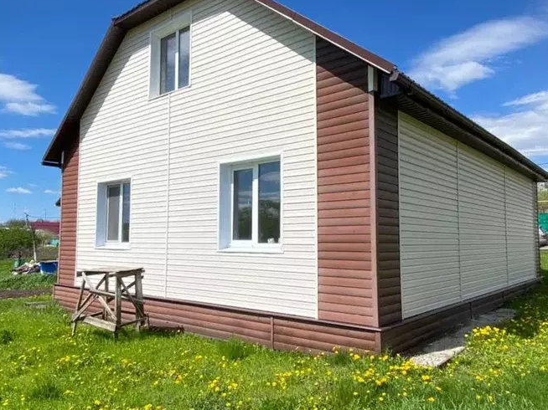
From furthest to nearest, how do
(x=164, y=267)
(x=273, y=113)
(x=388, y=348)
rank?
(x=164, y=267), (x=273, y=113), (x=388, y=348)

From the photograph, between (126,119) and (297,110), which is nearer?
(297,110)

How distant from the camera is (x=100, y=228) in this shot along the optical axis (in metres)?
11.0

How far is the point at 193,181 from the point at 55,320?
4468 mm

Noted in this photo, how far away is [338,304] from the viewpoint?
6507 millimetres

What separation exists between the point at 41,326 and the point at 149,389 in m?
4.86

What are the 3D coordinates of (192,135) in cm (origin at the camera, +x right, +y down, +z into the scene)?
(-157, -133, 876)

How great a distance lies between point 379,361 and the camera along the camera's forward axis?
5.81 metres

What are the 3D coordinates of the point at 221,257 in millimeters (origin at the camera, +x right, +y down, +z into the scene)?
(-929, 924, 8088)

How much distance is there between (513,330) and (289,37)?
20.4 ft

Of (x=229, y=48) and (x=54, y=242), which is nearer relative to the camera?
(x=229, y=48)

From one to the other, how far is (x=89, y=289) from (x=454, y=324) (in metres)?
6.86

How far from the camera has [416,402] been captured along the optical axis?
14.0 feet

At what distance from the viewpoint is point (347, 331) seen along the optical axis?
635 cm

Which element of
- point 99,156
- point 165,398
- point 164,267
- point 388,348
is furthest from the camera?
point 99,156

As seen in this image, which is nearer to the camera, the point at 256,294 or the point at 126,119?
the point at 256,294

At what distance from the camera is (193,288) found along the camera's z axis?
8.59 metres

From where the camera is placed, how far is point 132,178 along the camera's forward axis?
10.0 metres

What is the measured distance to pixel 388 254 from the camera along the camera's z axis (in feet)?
21.2

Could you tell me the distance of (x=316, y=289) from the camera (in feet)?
22.2

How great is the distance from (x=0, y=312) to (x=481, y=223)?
11788 millimetres

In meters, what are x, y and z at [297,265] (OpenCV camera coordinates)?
(0.35, 0.93, 6.99)

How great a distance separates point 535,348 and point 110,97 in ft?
32.5
